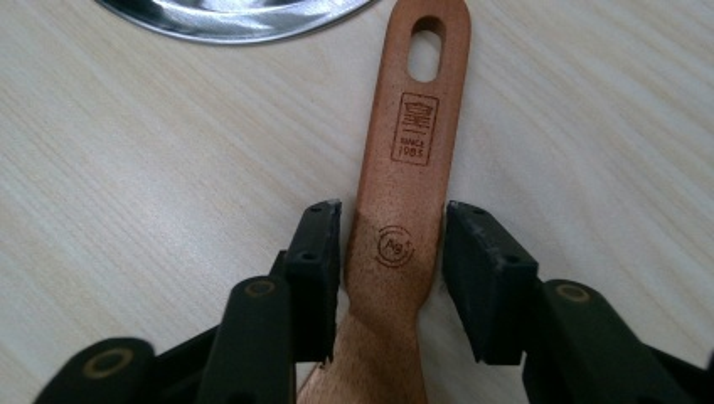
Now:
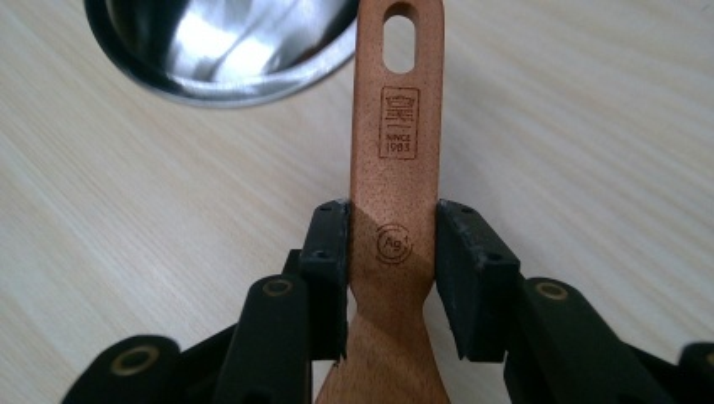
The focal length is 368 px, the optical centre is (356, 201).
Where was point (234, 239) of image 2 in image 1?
[240, 228]
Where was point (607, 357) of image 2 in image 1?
on the gripper
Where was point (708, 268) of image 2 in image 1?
out of view
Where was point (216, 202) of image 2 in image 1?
[214, 177]
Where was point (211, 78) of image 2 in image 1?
[204, 3]
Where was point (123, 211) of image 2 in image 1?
[91, 183]
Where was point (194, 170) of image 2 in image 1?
[184, 132]
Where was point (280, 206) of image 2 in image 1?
[300, 186]
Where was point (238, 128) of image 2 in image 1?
[242, 76]
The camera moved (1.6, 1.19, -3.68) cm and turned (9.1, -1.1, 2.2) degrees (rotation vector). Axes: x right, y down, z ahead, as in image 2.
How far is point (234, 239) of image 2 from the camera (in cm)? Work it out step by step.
In image 1: (240, 228)
Lens distortion: small
Without the rotation = (240, 228) rotated by (-9.1, 1.1, -2.2) degrees = (247, 292)
Disparity in y = 292 - 239 = 53 px
Pixels from centre = 292 - 201 = 91 px
Depth = (focal length * move down - pixels from centre * move ahead) / disparity = (368 * 1.19 - 91 * (-3.68)) / 53 = (437.92 - (-334.88)) / 53 = 772.8 / 53 = 14.6 cm
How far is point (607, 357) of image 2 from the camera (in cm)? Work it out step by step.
In image 1: it moves with the camera, so can't triangulate
Depth by eye: about 5.2 cm
